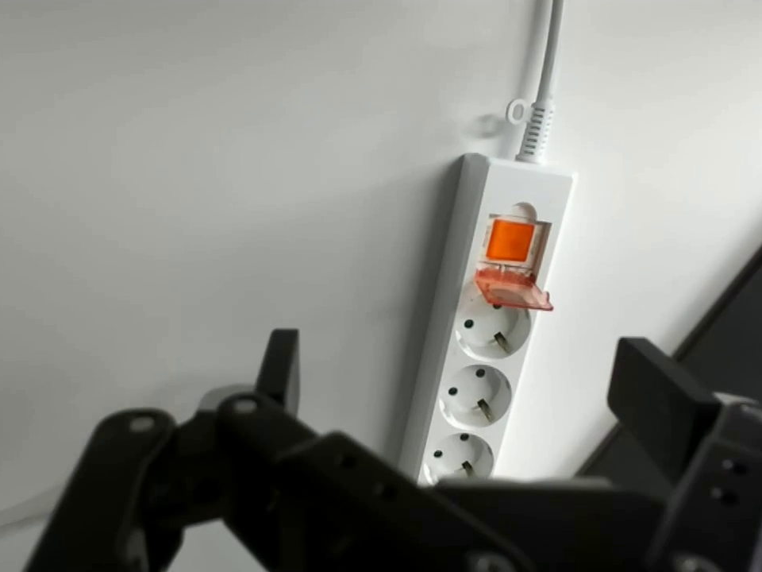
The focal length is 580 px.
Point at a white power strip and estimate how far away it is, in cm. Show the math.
Position in the image: (478, 338)
Opposite edges: (431, 313), (532, 335)
Size in the image = sqrt((532 - 431)**2 + (335 - 313)**2) = 103 px
Physical size ~ 5.6 cm
Depth = focal length * physical size / size in the image = 580 * 5.6 / 103 = 31.5 cm
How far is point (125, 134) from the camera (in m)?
0.30
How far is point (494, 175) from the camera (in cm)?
28.8
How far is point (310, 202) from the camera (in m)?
0.32
